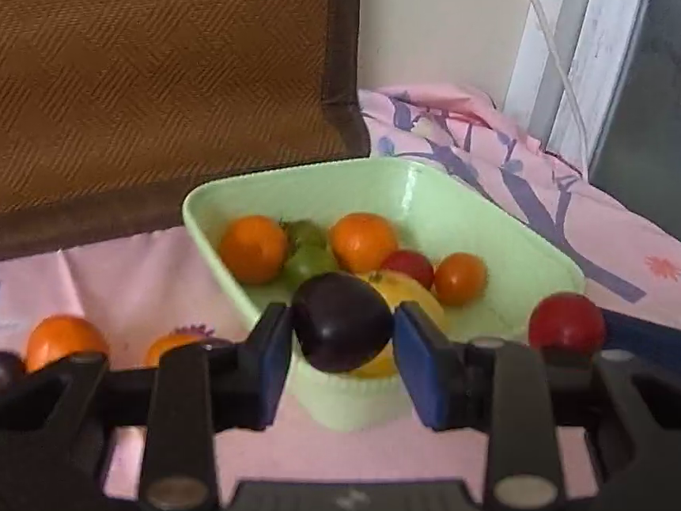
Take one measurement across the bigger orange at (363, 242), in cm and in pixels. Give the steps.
Physical size ≈ 3.7 cm
Edges: (340, 219), (383, 262)
Size in pixels = sqrt((383 - 340)^2 + (262 - 219)^2) = 61 px
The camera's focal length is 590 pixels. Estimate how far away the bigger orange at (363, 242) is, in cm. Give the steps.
Depth = focal length * physical size / size in pixels = 590 * 3.7 / 61 = 35.8 cm
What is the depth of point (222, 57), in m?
0.440
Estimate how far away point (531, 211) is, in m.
0.459
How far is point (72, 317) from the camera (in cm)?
23.5
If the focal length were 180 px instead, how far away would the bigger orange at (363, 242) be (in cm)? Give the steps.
Depth = focal length * physical size / size in pixels = 180 * 3.7 / 61 = 10.9 cm
